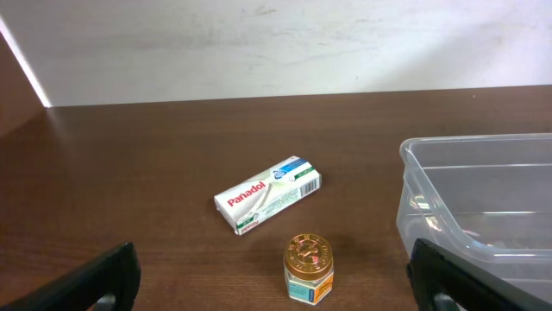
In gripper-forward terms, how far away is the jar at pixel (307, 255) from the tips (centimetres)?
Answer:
9.5 centimetres
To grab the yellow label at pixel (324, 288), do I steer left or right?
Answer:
right
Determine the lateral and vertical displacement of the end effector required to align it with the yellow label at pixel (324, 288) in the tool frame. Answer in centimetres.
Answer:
right: 4.0 centimetres; down: 12.9 centimetres
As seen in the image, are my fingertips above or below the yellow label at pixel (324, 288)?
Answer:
above
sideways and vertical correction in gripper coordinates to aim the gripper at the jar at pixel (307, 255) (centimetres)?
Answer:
right: 2.5 centimetres; down: 9.7 centimetres
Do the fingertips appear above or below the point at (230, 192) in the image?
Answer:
below
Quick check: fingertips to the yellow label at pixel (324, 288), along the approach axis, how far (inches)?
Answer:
3.5 inches
